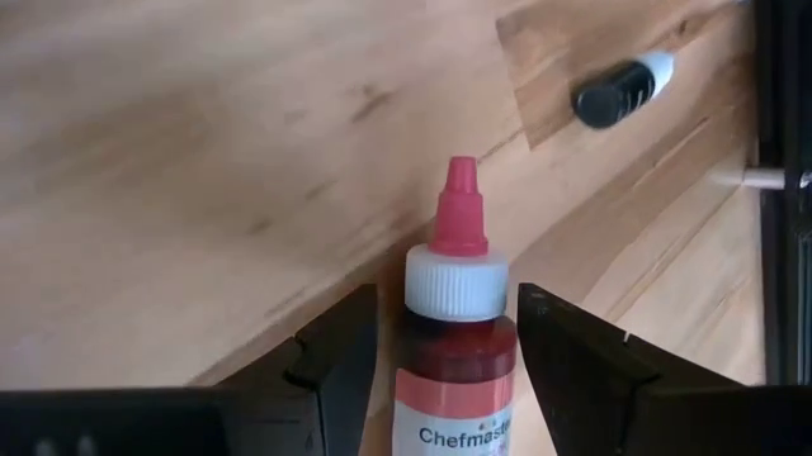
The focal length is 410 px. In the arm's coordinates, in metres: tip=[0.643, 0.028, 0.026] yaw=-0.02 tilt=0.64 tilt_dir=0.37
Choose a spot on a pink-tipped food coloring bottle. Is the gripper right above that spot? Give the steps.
Pink-tipped food coloring bottle: at (453, 304)
Going straight down, the gripper lands at: (452, 299)
Error right in the image ≈ -0.006 m
Error up in the image ≈ 0.002 m
Image right, in the arm's axes = (cos(yaw), sin(yaw)) = (cos(-0.02), sin(-0.02)) = (1.000, -0.020)
Image up, in the arm's axes = (-sin(yaw), cos(yaw)) = (0.020, 1.000)
Move = error right × image right + error up × image up = -0.006 × (1.000, -0.020) + 0.002 × (0.020, 1.000) = (-0.006, 0.002) m
Goal = tip + move = (0.643, 0.028) + (-0.006, 0.002) = (0.637, 0.030) m
Length of the move = √((-0.006)² + 0.002²) = 0.006 m
Lined up (within 0.02 m)? 0.006 < 0.02, so yes
